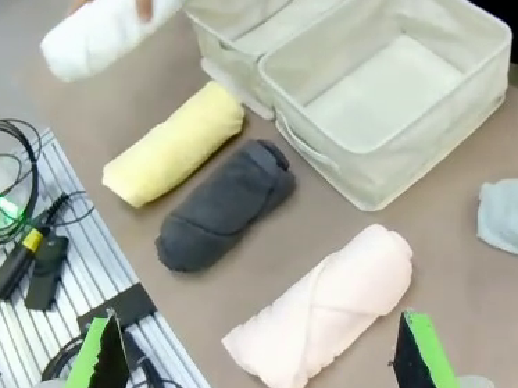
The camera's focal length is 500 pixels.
real length of the pink roll?
A. 101 millimetres
B. 221 millimetres
Answer: B. 221 millimetres
the controller or the pink roll nearer to camera
A. the pink roll
B. the controller
Answer: A. the pink roll
